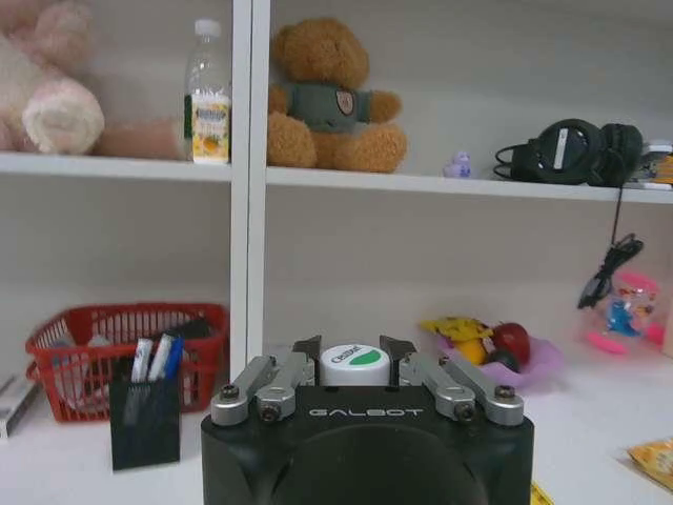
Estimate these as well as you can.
- point 235,311 range from camera: 489 millimetres.
- farther from viewpoint point 367,278 vs point 297,112: Point 367,278.
- range to point 96,146: 568 millimetres.
- farther one between point 552,276 and point 381,95: Point 552,276.
- point 53,387 observed depth: 518 millimetres.
